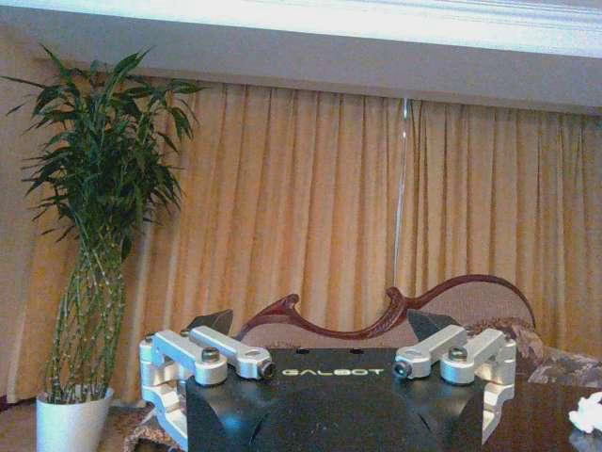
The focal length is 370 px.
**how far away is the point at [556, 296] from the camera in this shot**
roughly 2600 millimetres

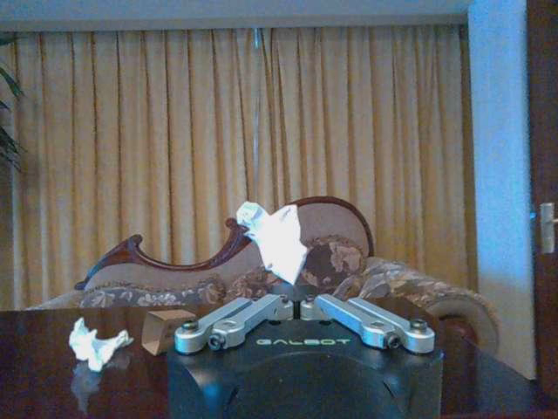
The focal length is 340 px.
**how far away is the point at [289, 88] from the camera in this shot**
roughly 2506 millimetres

